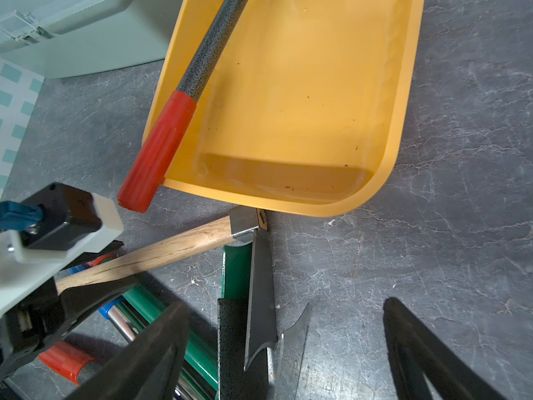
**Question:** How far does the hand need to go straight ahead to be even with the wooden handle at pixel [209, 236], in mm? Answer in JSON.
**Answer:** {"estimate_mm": 127}

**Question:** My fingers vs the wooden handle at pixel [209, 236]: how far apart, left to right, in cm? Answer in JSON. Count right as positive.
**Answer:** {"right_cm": -7.8}

